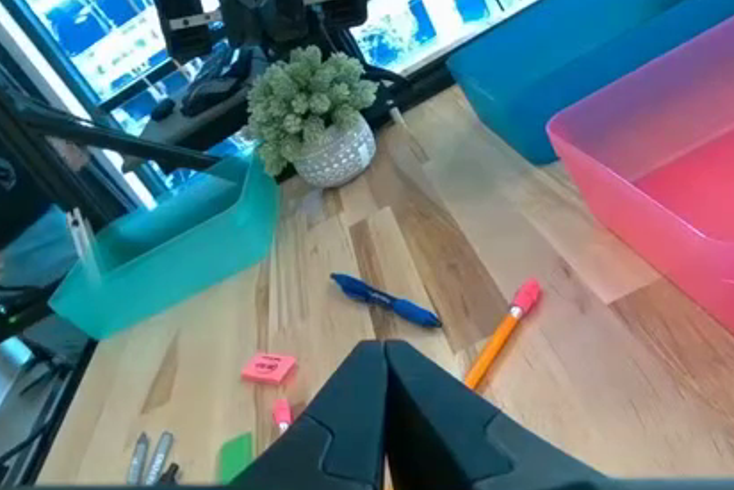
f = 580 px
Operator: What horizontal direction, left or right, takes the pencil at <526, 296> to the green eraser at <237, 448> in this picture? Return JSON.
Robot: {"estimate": "left"}
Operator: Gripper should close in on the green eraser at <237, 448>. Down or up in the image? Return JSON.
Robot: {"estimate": "down"}
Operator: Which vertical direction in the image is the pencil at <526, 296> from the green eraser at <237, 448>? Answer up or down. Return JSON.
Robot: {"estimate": "up"}
